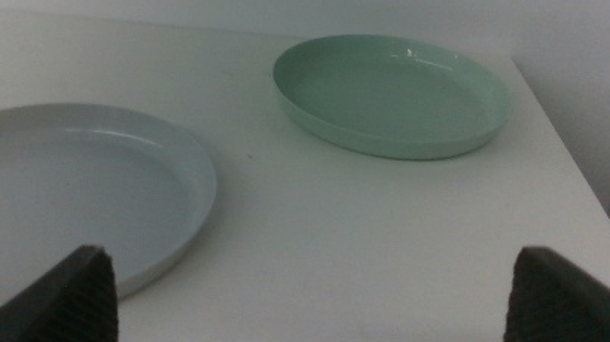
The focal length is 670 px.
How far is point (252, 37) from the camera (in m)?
0.651
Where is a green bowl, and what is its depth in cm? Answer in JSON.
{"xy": [389, 95], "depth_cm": 55.4}
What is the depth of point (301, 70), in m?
0.572
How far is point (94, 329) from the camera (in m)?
0.105
